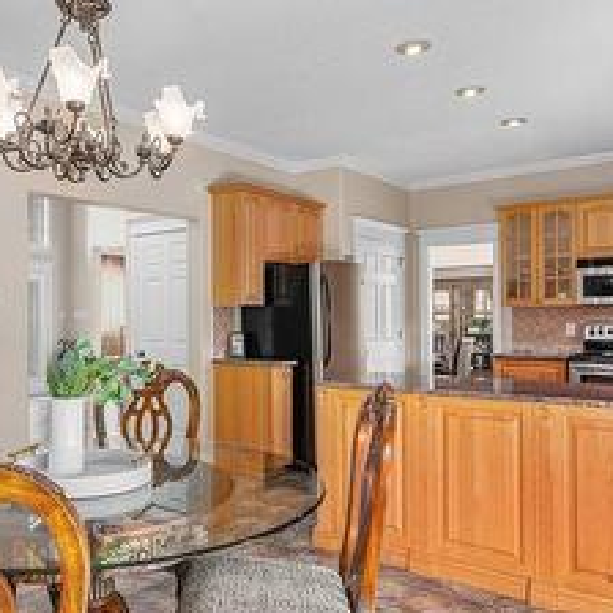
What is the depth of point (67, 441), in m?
2.055
